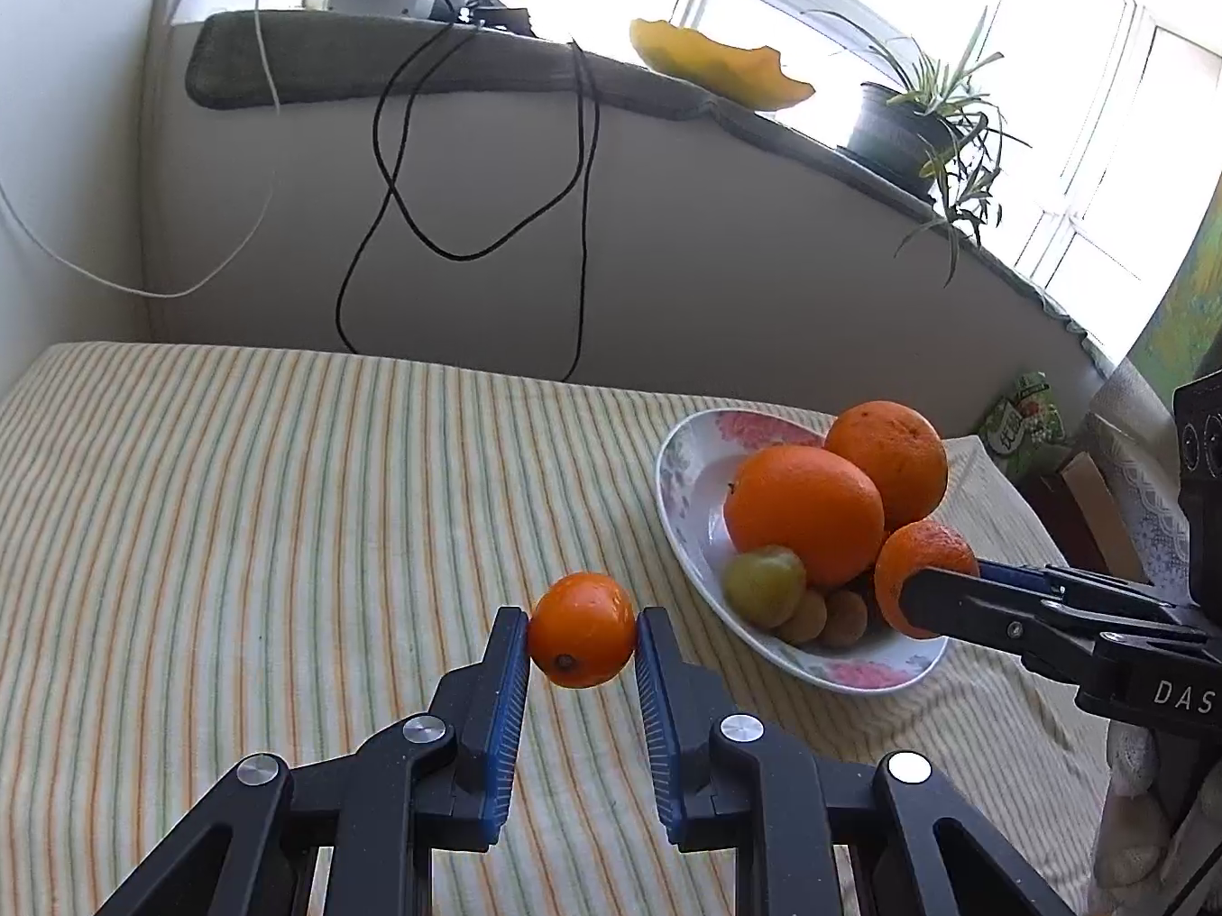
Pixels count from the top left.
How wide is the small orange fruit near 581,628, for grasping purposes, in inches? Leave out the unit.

0.9

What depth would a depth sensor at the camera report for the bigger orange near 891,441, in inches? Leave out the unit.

9.6

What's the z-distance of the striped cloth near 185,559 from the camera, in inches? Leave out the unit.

6.7

